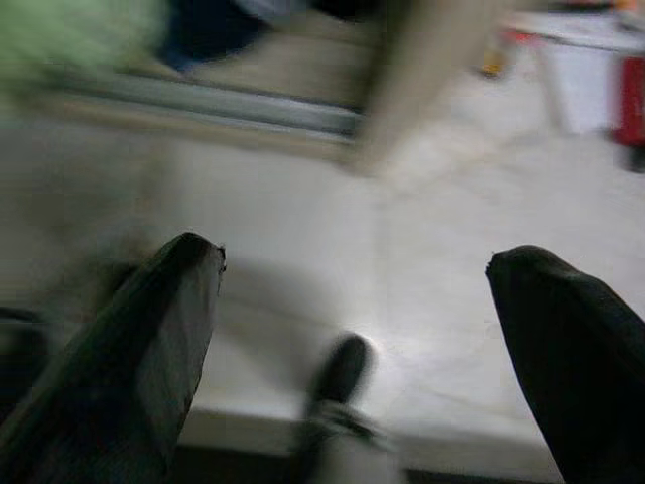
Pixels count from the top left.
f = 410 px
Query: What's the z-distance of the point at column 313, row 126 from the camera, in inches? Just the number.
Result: 21.9
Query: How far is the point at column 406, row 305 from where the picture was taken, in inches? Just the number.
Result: 25.7
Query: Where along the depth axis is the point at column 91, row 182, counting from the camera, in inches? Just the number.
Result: 31.3
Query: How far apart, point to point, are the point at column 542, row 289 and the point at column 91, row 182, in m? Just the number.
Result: 0.880
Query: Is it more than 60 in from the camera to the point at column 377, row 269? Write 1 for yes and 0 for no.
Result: 0
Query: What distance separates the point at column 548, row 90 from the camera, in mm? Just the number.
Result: 683
